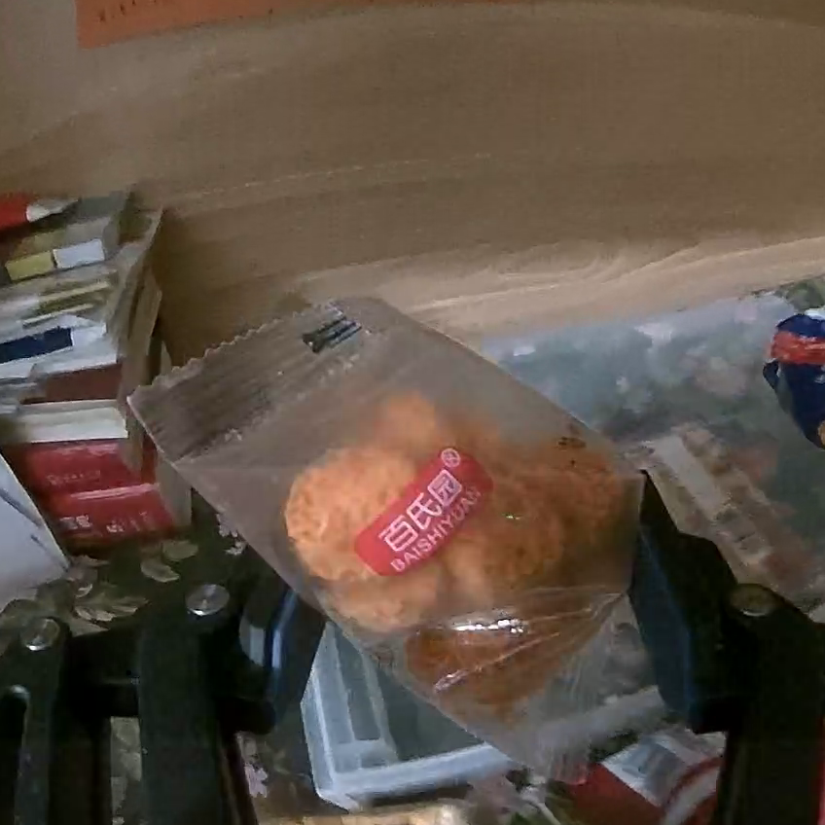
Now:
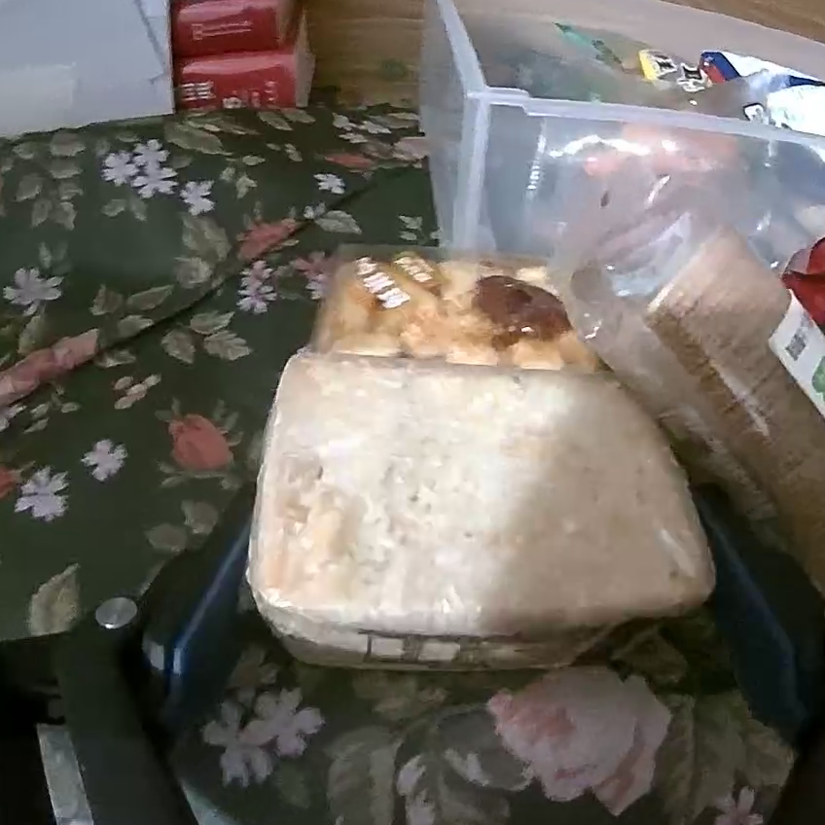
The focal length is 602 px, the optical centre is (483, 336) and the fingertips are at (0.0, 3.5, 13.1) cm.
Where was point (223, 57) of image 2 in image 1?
[89, 492]
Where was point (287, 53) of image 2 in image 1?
[150, 483]
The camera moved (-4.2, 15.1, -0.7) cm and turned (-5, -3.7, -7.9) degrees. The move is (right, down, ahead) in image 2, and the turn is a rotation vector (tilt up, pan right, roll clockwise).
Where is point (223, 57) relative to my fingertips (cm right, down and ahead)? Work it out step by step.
Match in image 1: (89, 492)
Lens distortion: too large to triangulate
Estimated depth ≈ 23.1 cm
Right of the camera ≈ -11.7 cm
Down from the camera ≈ -12.5 cm
From the fingertips = (right, down, depth) - fingertips = (-11.7, -12.5, 23.1) - (0.0, 3.5, 13.1) = (-11.7, -16.0, 10.0) cm
Would closing now pinch that exact spot? no
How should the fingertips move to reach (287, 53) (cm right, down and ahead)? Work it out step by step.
Match in image 1: (150, 483)
Lens distortion: too large to triangulate
Estimated depth ≈ 24.0 cm
Right of the camera ≈ -8.8 cm
Down from the camera ≈ -12.8 cm
From the fingertips = (right, down, depth) - fingertips = (-8.8, -12.8, 24.0) - (0.0, 3.5, 13.1) = (-8.8, -16.3, 10.9) cm
Would closing now pinch that exact spot? no
